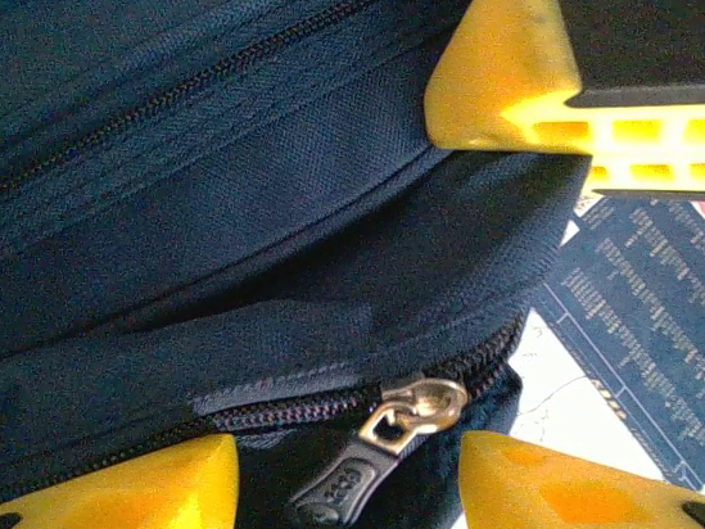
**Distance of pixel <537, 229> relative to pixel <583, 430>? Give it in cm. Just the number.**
20.9

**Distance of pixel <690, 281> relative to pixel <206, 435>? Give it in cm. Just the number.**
30.1

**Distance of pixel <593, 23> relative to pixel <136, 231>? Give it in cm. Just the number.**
9.5

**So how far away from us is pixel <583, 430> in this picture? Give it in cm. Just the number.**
26.0

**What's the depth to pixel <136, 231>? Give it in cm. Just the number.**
10.9

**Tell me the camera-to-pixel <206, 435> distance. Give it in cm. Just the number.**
8.9

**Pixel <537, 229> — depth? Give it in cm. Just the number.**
9.4

